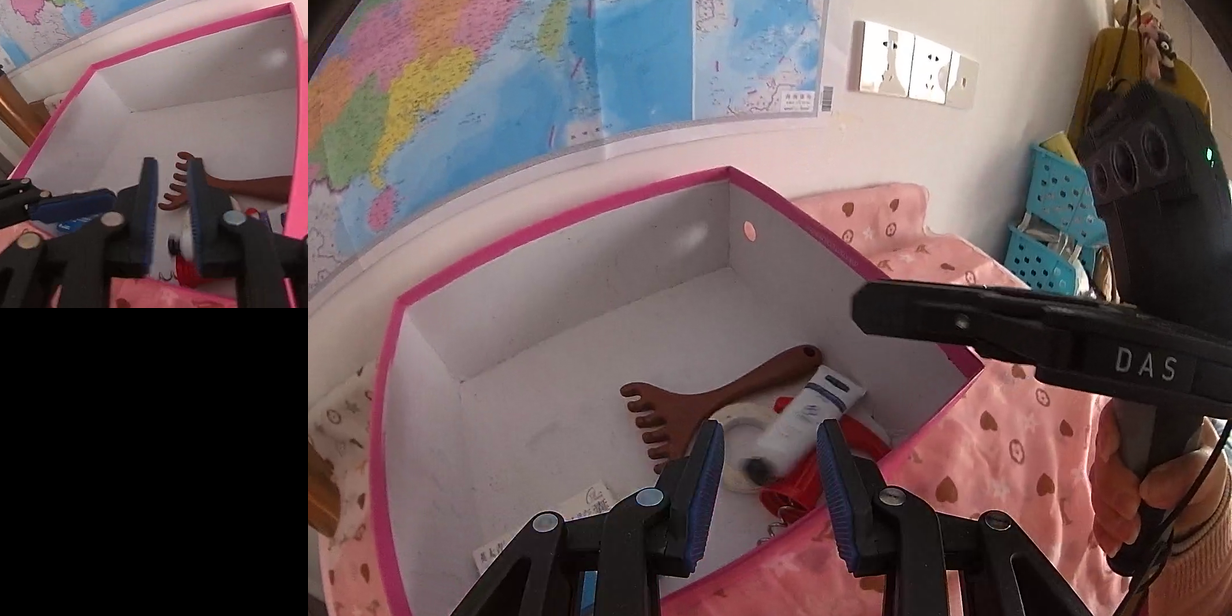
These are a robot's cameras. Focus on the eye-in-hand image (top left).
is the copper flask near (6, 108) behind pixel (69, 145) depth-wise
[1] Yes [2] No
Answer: [1]
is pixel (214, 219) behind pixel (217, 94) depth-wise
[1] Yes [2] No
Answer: [2]
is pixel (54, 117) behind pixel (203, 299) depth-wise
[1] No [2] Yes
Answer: [2]
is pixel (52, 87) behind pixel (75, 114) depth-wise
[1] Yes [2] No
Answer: [1]
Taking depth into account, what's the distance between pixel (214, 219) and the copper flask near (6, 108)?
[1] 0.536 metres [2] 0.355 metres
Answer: [1]
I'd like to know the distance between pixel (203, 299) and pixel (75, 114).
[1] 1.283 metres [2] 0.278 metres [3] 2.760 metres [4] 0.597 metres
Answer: [2]
